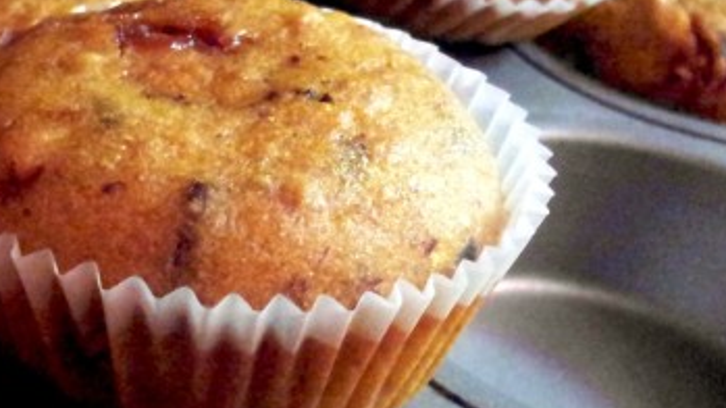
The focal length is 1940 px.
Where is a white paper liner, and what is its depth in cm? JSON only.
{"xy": [231, 336], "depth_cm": 20.7}
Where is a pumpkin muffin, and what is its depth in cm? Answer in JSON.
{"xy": [223, 207], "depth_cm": 20.6}
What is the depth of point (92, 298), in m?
0.21
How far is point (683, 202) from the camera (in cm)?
29.8
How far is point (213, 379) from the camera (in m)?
0.21
